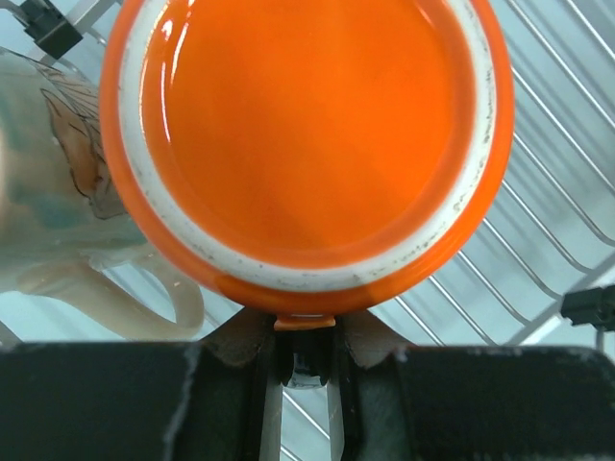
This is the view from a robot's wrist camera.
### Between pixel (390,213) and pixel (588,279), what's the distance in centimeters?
roughly 19.5cm

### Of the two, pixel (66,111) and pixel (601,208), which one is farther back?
Farther: pixel (601,208)

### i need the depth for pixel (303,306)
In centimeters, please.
The camera is 7.9cm from pixel (303,306).

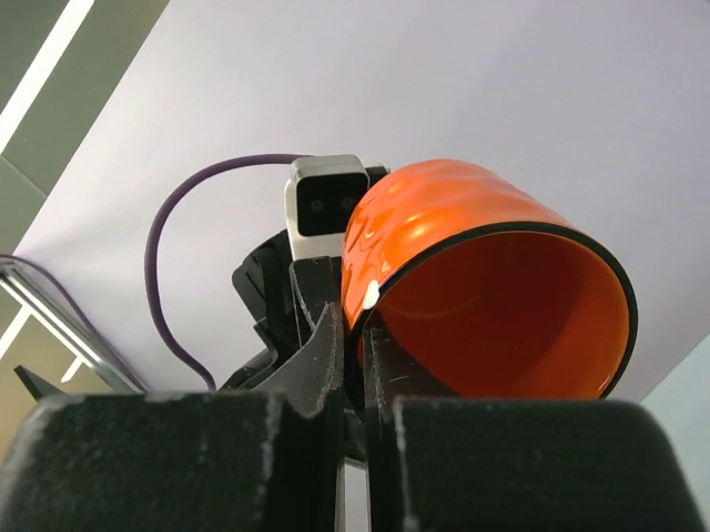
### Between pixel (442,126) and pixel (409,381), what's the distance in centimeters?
roughly 63.0cm

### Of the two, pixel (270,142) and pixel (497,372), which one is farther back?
Farther: pixel (270,142)

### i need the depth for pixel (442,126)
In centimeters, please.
The camera is 65.6cm from pixel (442,126).

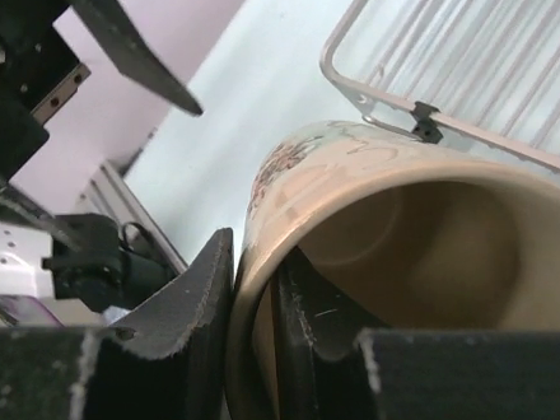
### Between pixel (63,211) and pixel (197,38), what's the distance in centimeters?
roughly 37.0cm

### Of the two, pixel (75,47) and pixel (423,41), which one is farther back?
Farther: pixel (75,47)

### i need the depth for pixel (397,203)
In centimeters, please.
The camera is 19.4cm from pixel (397,203).

